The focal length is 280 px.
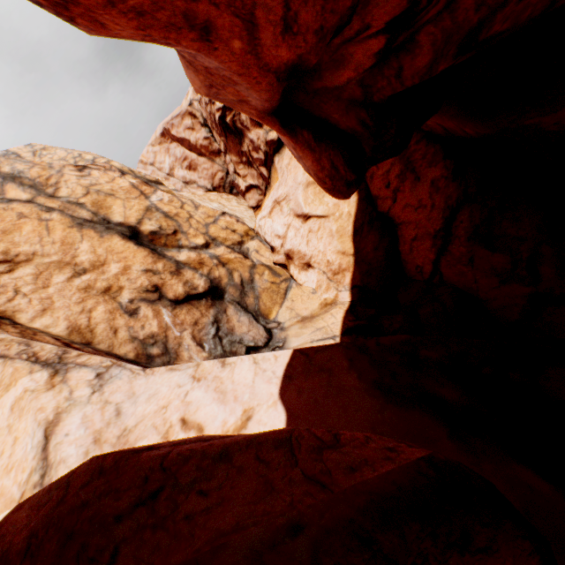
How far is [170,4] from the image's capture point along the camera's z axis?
2209mm

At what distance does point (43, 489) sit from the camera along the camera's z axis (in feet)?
5.27

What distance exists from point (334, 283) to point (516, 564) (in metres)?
14.8

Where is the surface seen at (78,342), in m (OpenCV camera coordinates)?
(-7.92, 2.31, 10.95)

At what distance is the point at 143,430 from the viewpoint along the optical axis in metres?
6.24

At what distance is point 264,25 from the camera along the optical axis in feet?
8.96

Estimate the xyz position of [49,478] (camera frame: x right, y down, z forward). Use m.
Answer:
(-4.72, 3.96, 5.73)

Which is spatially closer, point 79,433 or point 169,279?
point 79,433

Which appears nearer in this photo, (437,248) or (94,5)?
(94,5)

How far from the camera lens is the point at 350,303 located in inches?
602

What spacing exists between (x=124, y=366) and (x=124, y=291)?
575cm

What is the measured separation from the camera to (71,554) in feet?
3.70

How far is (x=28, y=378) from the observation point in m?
7.63

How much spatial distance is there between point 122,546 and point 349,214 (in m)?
16.0

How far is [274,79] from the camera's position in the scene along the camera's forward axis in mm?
3652

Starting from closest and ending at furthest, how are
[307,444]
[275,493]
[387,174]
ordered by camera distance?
[275,493] → [307,444] → [387,174]

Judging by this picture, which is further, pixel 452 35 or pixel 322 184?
pixel 322 184

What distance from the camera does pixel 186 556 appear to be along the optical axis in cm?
109

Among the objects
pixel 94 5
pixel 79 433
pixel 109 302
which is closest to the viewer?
pixel 94 5

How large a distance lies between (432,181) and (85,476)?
560 inches

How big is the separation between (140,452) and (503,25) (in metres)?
5.09

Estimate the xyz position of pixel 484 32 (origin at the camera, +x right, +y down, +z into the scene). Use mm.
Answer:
(2202, -2732, 3084)

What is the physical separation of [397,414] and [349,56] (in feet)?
16.9
